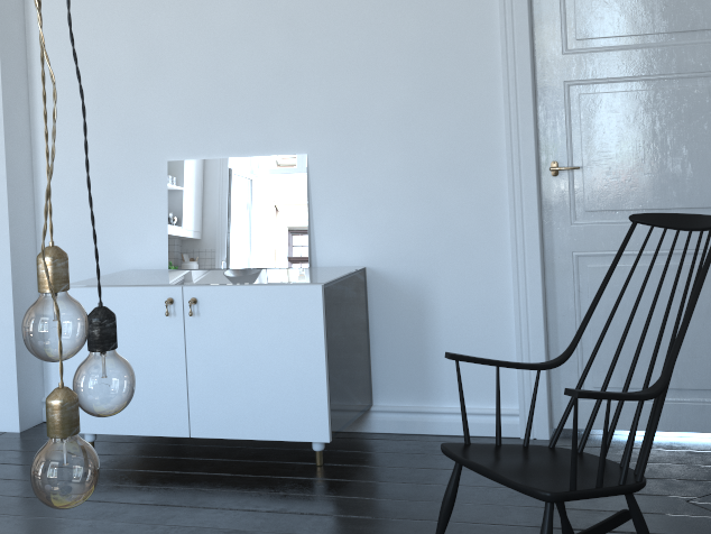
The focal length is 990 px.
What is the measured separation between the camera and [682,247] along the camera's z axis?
13.1 feet

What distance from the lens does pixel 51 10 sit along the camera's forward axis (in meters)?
4.74

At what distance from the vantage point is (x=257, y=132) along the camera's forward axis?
14.7ft

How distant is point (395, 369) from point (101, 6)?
219 cm

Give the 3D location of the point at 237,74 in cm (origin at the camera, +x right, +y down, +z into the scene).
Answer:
(-54, -88, 447)

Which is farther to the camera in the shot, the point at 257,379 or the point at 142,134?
the point at 142,134

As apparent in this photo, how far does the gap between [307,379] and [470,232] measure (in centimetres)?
94

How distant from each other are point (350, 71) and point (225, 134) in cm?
66

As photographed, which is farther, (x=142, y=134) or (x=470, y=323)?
(x=142, y=134)

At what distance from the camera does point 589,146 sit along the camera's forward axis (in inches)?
160

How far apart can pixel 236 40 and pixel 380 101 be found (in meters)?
0.75

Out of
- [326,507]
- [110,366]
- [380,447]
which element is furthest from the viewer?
[380,447]

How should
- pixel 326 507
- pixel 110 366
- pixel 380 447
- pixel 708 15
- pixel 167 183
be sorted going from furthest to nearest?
pixel 167 183, pixel 380 447, pixel 708 15, pixel 326 507, pixel 110 366

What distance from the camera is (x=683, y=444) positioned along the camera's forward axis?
13.2ft

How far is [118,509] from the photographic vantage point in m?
3.70

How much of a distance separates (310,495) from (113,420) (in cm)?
100

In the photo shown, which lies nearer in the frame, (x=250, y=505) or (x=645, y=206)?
(x=250, y=505)

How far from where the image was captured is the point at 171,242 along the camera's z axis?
4632 mm

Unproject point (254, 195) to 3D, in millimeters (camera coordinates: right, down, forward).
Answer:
(-459, -325, 4488)

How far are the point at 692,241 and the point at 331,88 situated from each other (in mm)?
1670

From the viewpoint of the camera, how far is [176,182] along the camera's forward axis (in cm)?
461

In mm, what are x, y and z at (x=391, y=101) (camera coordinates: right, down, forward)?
(158, -719, 4249)

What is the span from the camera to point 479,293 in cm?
424
